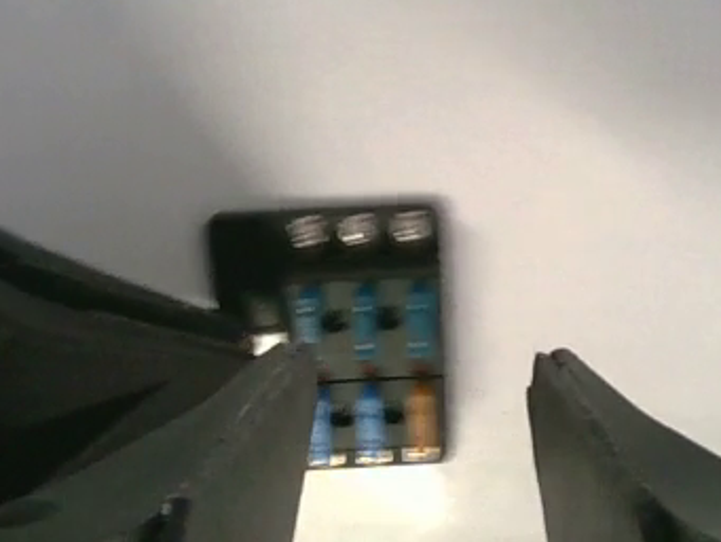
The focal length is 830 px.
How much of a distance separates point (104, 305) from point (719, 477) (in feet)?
0.532

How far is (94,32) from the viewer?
23.1 cm

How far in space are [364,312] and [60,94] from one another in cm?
10.4

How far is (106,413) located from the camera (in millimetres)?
192

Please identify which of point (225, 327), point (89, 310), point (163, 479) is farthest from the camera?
point (225, 327)

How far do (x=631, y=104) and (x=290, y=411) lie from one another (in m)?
0.150

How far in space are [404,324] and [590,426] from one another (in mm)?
137

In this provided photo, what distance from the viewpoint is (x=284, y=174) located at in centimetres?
24.1

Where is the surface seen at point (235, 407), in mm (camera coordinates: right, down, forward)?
(-16, 18, 110)

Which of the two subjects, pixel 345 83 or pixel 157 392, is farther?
pixel 345 83

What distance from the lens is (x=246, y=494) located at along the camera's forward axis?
4.00 inches

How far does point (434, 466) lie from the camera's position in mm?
273

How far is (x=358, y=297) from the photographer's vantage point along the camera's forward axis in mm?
234

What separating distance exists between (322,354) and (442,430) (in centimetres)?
4.6

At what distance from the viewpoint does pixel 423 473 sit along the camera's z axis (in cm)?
27.4

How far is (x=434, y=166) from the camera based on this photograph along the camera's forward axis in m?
0.239

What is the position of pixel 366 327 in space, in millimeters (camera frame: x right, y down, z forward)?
(2, 16, 237)

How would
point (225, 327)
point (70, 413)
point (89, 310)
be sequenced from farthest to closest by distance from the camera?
point (225, 327) > point (89, 310) > point (70, 413)

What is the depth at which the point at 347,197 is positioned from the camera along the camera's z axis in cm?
24.2

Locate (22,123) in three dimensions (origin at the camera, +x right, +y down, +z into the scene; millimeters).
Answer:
(-94, -41, 240)

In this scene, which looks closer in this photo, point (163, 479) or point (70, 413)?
point (163, 479)

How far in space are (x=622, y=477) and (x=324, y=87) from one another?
16.9 centimetres

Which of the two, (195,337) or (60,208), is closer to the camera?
(195,337)
